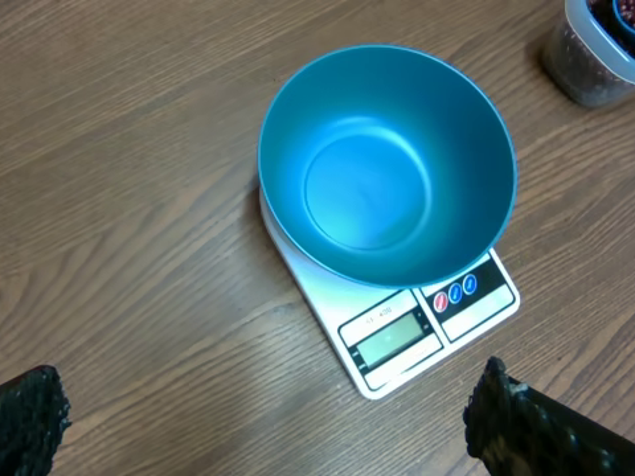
Operator: The red button @ (439, 302) would end up on which side, right or left, if the picture were turned through 180°?
A: right
B: left
Robot: B
Operator: Which vertical edge of the frame is not the closest one to the red button @ (439, 302), right or left?
A: right
B: left
Robot: B
